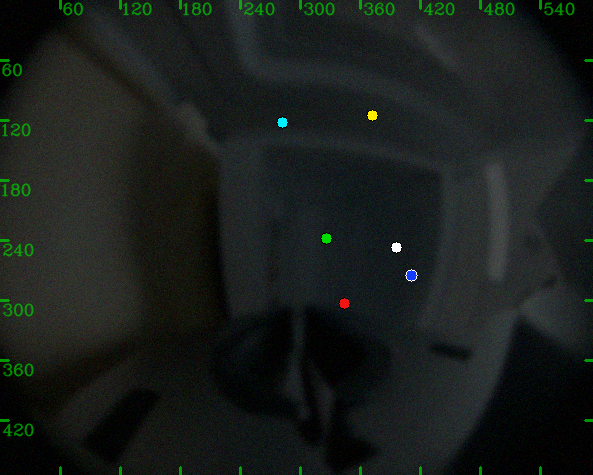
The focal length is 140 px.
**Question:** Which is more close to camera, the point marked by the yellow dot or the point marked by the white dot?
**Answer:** The point marked by the yellow dot

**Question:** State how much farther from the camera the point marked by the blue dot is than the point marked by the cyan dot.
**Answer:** 8.3 cm

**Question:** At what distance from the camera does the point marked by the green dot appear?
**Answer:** 36.2 cm

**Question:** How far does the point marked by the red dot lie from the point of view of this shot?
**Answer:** 33.5 cm

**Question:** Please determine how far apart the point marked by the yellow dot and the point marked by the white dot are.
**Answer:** 19.0 cm

